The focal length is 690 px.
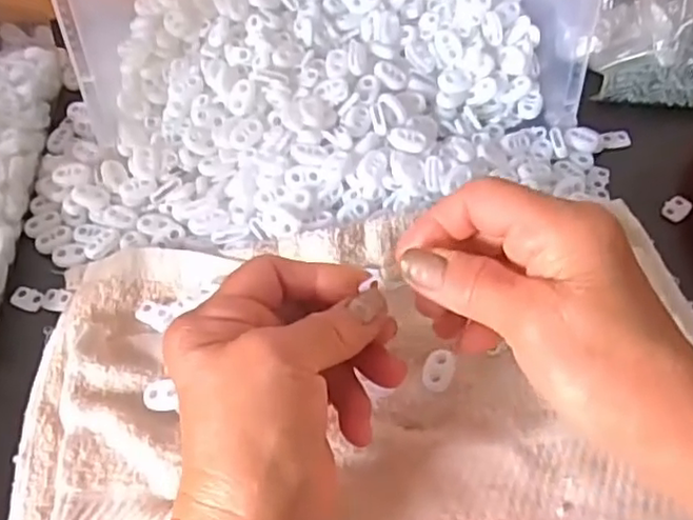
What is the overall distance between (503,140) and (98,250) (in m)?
0.25

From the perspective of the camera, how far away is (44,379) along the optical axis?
351 mm

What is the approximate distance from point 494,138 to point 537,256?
7.89 inches

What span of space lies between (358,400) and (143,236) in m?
0.17

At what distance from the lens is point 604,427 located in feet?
0.78

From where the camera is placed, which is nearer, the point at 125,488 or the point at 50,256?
the point at 125,488

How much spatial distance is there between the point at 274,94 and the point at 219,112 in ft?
0.12

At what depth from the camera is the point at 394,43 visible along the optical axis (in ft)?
1.45

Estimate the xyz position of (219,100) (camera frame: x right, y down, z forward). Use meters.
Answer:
(-0.079, -0.099, 0.427)

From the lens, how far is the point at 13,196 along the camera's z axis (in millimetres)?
405

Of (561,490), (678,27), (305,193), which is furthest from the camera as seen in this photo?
(678,27)

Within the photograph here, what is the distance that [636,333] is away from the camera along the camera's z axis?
23.1 cm

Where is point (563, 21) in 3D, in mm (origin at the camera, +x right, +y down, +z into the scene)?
(133, -146, 426)

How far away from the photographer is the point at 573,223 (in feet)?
0.79

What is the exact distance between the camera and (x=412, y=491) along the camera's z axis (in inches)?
12.39

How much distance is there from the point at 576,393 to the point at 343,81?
0.25 metres

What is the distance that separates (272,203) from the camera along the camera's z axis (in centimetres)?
39.5

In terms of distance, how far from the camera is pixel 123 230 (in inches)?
15.81

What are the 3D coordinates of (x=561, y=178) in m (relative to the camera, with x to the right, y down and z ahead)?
(0.131, -0.050, 0.425)

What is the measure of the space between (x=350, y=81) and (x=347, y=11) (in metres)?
0.06

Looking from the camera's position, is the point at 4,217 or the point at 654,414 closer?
the point at 654,414

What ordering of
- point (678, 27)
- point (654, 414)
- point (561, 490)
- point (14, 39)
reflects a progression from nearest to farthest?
point (654, 414) → point (561, 490) → point (678, 27) → point (14, 39)

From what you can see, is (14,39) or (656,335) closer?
(656,335)
